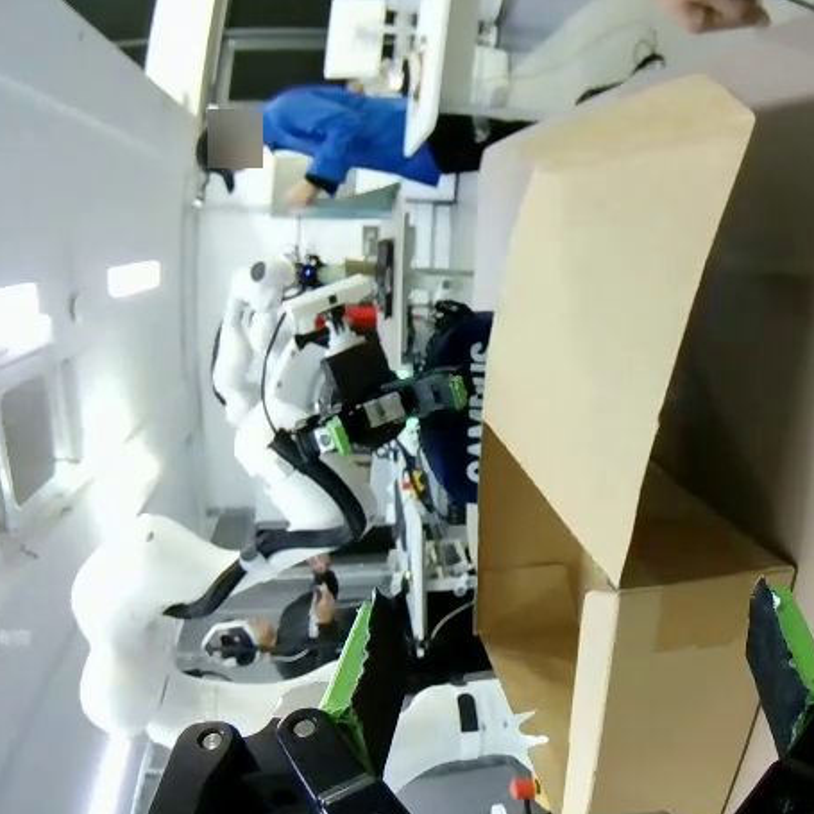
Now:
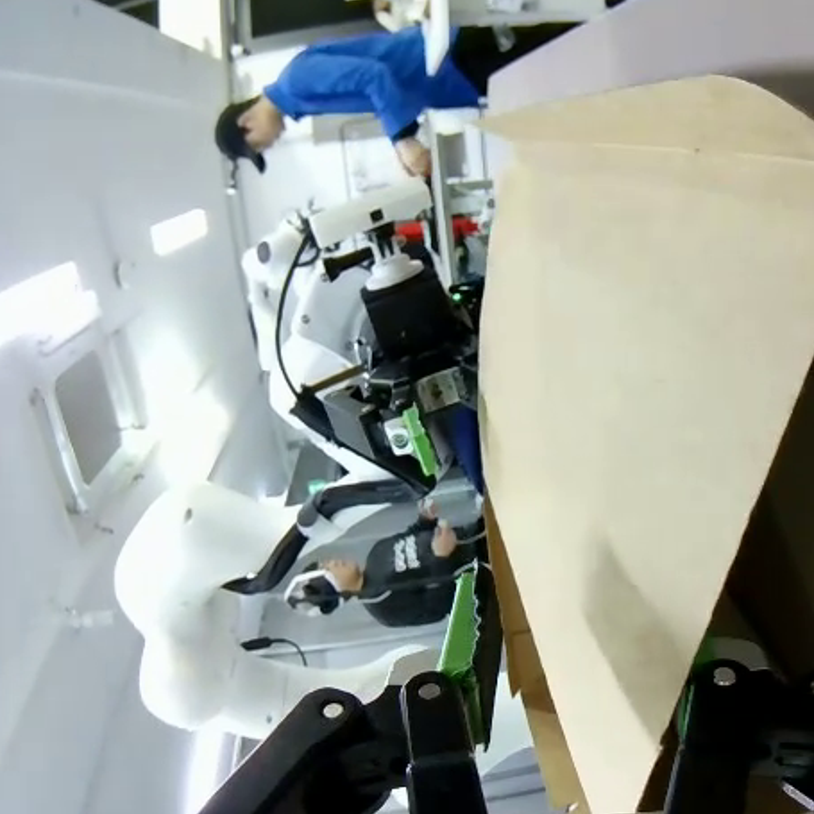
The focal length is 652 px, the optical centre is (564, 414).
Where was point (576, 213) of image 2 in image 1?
[612, 176]
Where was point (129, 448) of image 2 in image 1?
[61, 480]
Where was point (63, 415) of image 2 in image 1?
[5, 432]
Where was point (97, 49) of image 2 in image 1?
[91, 78]
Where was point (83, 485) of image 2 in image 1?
[14, 505]
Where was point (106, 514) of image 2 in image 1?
[32, 539]
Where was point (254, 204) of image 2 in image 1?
[206, 266]
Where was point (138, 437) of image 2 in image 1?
[71, 471]
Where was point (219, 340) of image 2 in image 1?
[156, 394]
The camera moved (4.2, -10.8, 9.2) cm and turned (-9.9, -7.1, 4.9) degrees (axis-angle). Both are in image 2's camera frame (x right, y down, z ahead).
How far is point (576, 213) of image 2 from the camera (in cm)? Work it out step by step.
Same point in image 1: (612, 176)
Lens distortion: too large to triangulate
Estimated depth ≈ 17.2 cm
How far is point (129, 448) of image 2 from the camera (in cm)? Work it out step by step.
Same point in image 1: (61, 480)
Lens distortion: too large to triangulate
Estimated depth ≈ 273.4 cm
